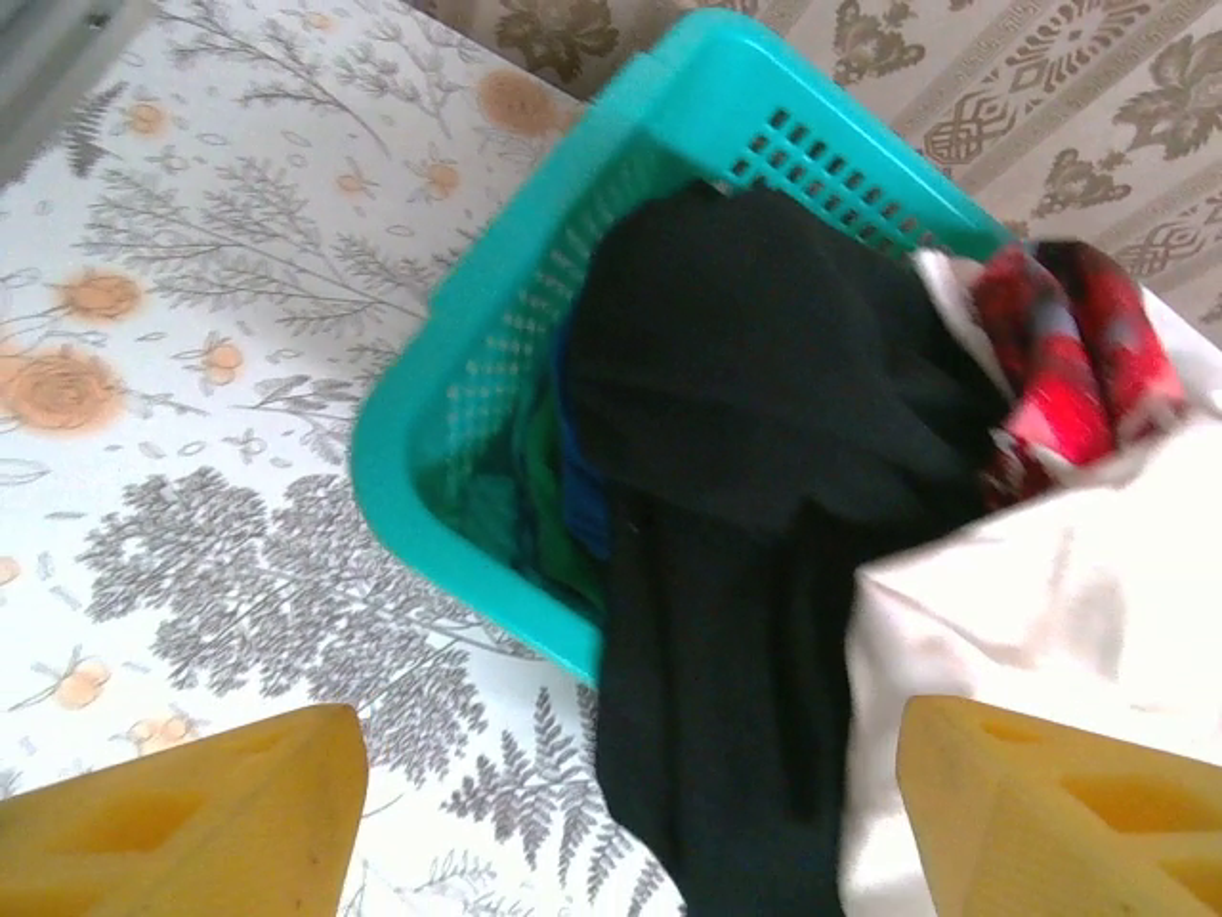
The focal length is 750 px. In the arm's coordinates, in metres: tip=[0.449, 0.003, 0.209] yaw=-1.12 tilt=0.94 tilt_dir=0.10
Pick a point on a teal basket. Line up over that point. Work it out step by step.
Teal basket: at (722, 106)
Where the gripper would land: (396, 763)
Offset right in the picture ~ 0.090 m
Offset up in the picture ~ 0.246 m
Picture right, in the arm's axes = (cos(yaw), sin(yaw)) = (cos(-1.12), sin(-1.12)) = (0.436, -0.900)
Picture up, in the arm's axes = (-sin(yaw), cos(yaw)) = (0.900, 0.436)
Move = offset right * picture right + offset up * picture up = 0.090 * (0.436, -0.900) + 0.246 * (0.900, 0.436) = (0.261, 0.026) m
Target = tip + move = (0.449, 0.003) + (0.261, 0.026) = (0.710, 0.029) m
Length of the move = sqrt(0.261**2 + 0.026**2) = 0.262 m
Lined up before the move (within 0.02 m)? 0.262 >= 0.02, so no
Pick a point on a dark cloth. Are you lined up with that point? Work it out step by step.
Dark cloth: at (783, 415)
Where the gripper would land: (396, 763)
Offset right in the picture ~ 0.065 m
Offset up in the picture ~ 0.077 m
Picture right, in the arm's axes = (cos(yaw), sin(yaw)) = (cos(-1.12), sin(-1.12)) = (0.436, -0.900)
Picture up, in the arm's axes = (-sin(yaw), cos(yaw)) = (0.900, 0.436)
Move = offset right * picture right + offset up * picture up = 0.065 * (0.436, -0.900) + 0.077 * (0.900, 0.436) = (0.098, -0.025) m
Target = tip + move = (0.449, 0.003) + (0.098, -0.025) = (0.547, -0.022) m
Length of the move = sqrt(0.098**2 + (-0.025)**2) = 0.101 m
Lined up (within 0.02 m)? 0.101 >= 0.02, so no
